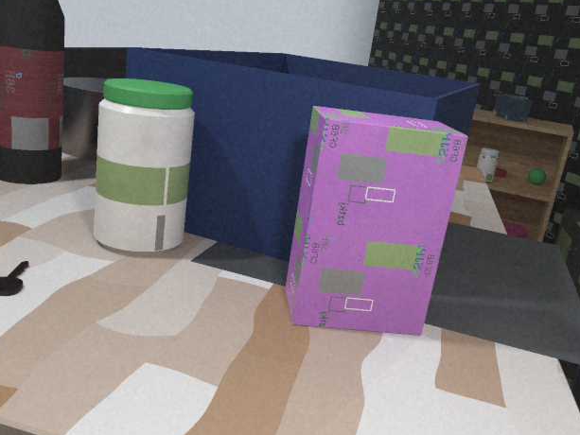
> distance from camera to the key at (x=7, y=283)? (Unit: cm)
Approximately 43.0 cm.
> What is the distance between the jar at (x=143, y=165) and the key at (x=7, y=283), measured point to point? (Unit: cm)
Approximately 14.0 cm.
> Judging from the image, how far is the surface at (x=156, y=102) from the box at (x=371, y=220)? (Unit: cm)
Approximately 20.2 cm.
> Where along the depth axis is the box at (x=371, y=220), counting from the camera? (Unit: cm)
Approximately 42.0 cm.
